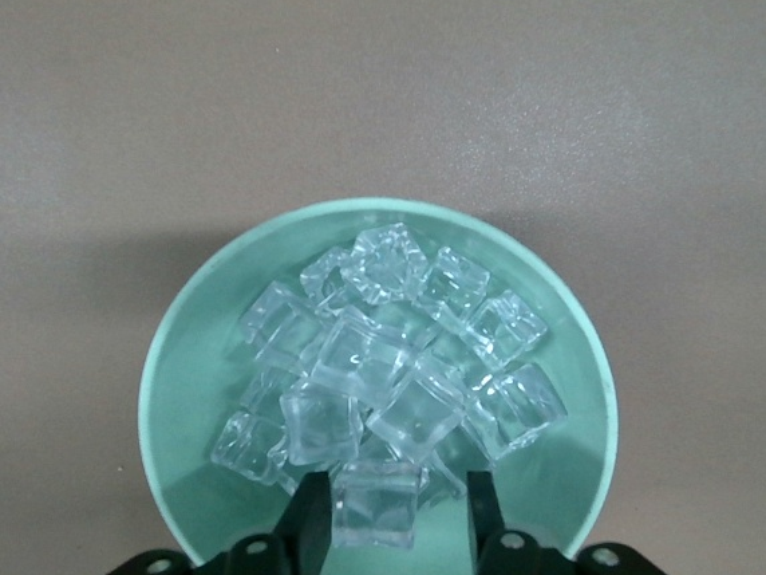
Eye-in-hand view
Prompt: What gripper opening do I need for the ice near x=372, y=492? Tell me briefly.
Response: The span of the ice near x=372, y=492 from edge to edge is 1.0 inches.

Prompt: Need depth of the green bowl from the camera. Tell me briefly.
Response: From the lens, the green bowl is about 6.0 inches away.

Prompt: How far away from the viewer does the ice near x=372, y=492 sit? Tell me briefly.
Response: Seen from the camera, the ice near x=372, y=492 lies at a depth of 5.9 inches.

